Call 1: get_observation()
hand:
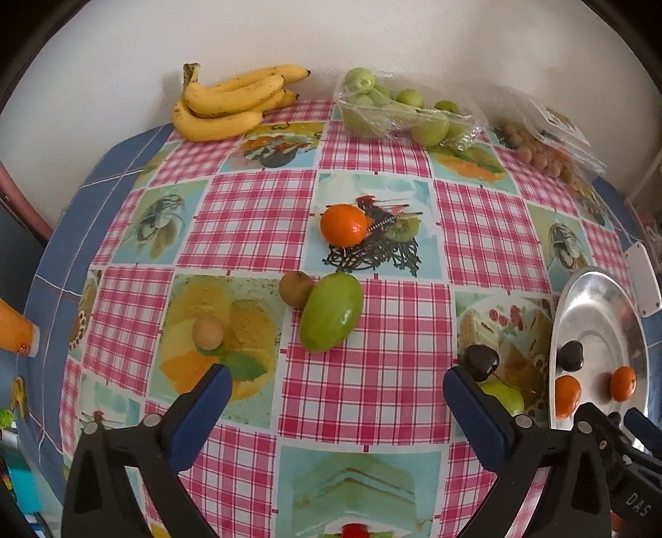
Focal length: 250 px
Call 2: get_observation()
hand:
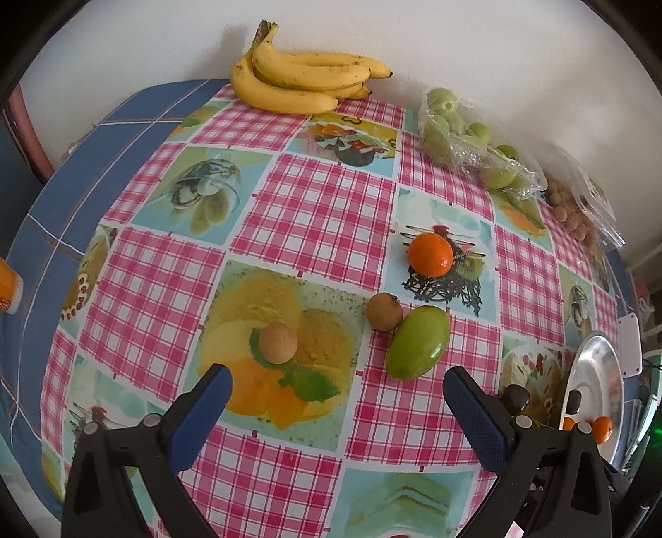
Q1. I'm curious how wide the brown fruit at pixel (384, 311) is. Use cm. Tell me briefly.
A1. 2.5 cm wide.

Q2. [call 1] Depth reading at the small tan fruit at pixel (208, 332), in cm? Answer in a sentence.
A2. It's 16.4 cm away.

